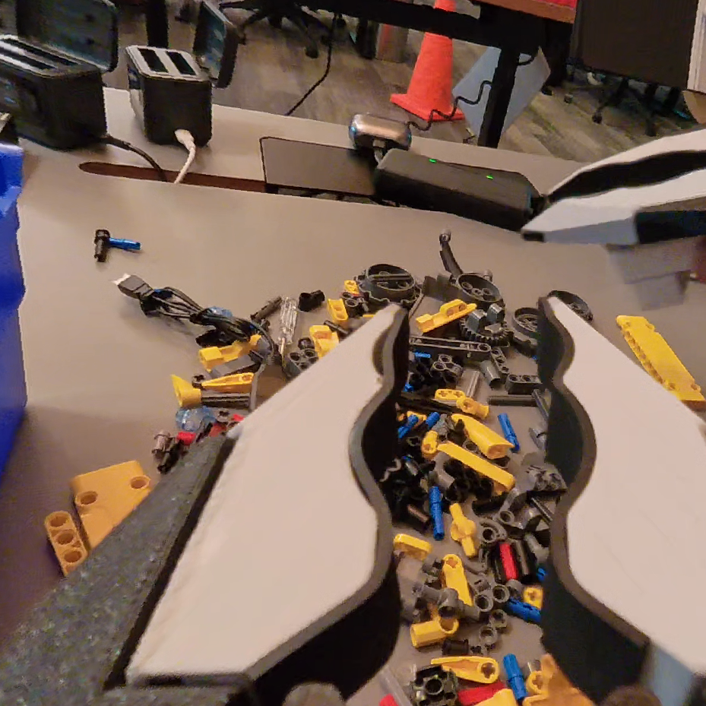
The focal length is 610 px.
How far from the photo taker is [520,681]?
0.19m

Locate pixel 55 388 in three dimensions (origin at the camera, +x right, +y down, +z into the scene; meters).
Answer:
(-0.119, 0.017, 0.292)

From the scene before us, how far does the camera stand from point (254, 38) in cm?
380.3

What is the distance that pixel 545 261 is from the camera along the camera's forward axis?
1.514 ft

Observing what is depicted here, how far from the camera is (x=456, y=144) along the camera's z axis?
0.64 meters

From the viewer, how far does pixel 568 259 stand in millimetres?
467

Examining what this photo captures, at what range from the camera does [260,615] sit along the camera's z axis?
0.07m

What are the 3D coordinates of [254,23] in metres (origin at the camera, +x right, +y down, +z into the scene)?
(-0.523, -2.009, 4.070)

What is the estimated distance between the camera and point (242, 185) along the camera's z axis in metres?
0.49

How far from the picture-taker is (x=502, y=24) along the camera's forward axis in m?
1.67

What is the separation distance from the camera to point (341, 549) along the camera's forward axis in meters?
0.08

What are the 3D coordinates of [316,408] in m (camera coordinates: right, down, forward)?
(-0.004, 0.010, 0.103)
